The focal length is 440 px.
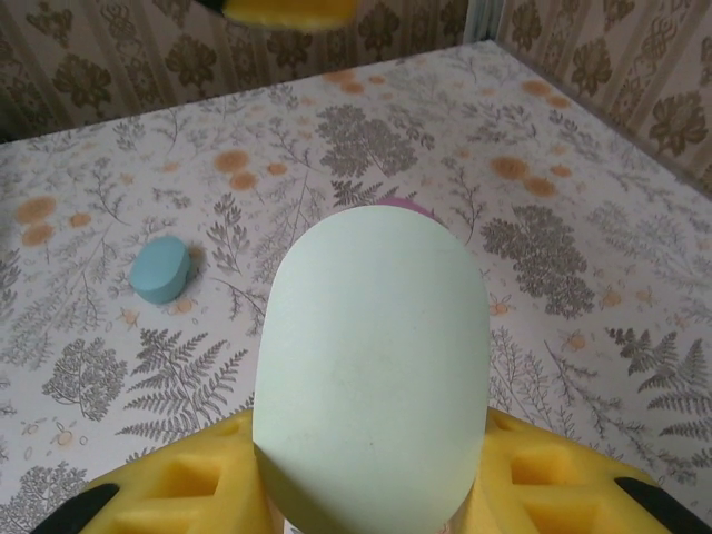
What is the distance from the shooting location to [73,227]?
0.424m

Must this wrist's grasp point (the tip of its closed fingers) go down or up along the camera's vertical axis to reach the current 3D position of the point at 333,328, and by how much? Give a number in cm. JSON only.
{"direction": "up", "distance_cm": 2.5}

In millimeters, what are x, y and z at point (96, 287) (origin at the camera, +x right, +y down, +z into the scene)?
(-230, 18, 376)

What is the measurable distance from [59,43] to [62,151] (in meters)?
0.145

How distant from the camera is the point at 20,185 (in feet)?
1.529

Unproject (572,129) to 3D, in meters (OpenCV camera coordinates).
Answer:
(0.254, -0.163, 0.514)

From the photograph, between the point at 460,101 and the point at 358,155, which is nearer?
the point at 358,155

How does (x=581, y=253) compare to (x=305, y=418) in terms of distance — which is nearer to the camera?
(x=305, y=418)

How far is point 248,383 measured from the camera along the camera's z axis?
31.8cm

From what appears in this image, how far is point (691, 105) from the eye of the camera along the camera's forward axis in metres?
0.464

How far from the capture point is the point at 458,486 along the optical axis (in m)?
0.071

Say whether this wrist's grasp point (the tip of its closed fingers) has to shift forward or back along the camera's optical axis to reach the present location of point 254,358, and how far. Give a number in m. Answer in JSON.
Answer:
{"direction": "forward", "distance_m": 0.237}

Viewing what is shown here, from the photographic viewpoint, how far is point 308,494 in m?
0.071

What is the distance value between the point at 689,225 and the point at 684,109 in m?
0.152

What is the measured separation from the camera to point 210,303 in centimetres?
36.3

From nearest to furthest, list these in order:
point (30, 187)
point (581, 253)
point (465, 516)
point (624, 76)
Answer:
point (465, 516), point (581, 253), point (30, 187), point (624, 76)

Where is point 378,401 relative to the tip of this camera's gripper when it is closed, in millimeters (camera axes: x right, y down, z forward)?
(2, -13, -21)

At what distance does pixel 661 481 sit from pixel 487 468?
0.932 ft

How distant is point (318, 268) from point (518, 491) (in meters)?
0.046

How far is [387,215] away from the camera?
0.079 metres

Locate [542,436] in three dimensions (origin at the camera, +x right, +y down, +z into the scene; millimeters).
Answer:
(32, 30, 75)

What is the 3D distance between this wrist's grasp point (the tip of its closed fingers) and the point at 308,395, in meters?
0.027

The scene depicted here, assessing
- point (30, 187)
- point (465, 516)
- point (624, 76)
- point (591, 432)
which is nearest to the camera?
point (465, 516)

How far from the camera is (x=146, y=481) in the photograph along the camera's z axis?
2.52 inches

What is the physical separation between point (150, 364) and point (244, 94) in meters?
0.393

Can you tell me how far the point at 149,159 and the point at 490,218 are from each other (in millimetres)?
380

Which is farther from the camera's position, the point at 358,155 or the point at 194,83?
the point at 194,83
